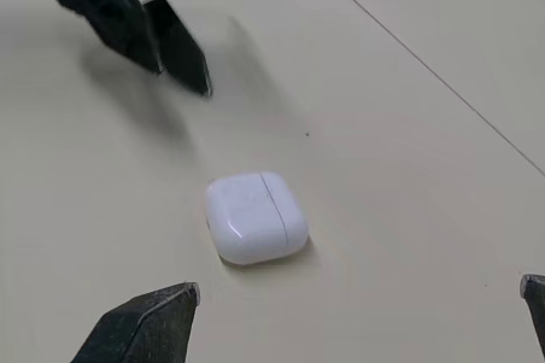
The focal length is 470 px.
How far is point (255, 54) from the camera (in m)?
0.381
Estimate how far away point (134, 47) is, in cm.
27.2
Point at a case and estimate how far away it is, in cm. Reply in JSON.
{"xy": [255, 216], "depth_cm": 22.6}
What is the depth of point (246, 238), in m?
0.219
